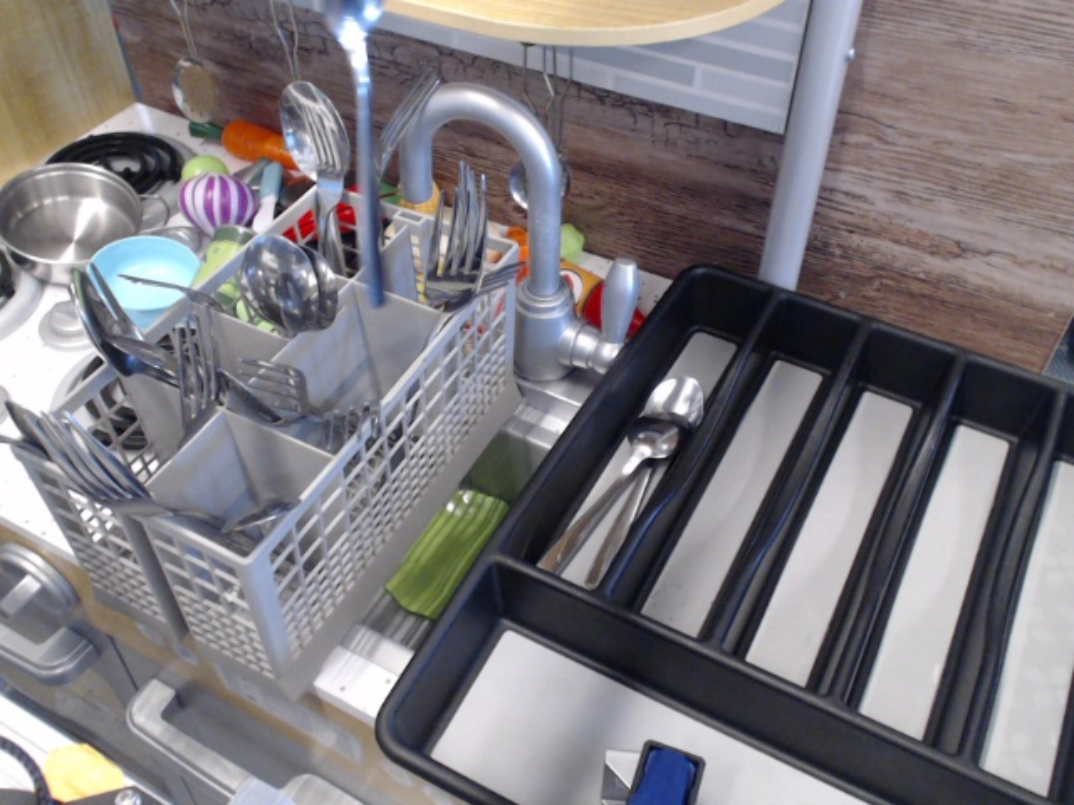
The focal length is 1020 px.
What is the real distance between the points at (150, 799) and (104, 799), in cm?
1.2
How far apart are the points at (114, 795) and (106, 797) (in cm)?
0.2
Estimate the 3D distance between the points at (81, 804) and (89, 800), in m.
0.002
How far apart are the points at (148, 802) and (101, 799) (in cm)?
1.3
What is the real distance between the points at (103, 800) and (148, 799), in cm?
1.2
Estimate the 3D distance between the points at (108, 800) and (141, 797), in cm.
0.9
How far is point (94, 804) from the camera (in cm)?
27.4
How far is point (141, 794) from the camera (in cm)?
27.6
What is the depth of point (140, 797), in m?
0.276
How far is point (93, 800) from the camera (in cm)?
27.5
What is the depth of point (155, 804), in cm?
27.4
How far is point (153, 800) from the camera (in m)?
0.275
